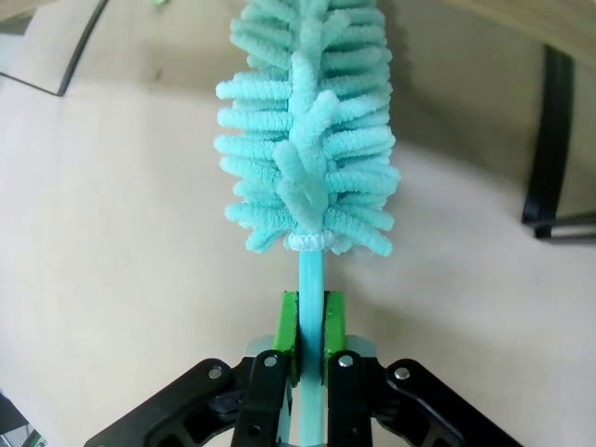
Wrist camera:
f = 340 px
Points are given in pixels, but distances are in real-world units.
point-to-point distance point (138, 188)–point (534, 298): 274 mm
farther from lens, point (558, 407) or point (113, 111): point (113, 111)
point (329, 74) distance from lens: 111 mm
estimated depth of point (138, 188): 228 mm
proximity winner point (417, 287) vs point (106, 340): point (417, 287)
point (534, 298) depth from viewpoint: 160 mm
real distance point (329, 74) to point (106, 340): 256 mm
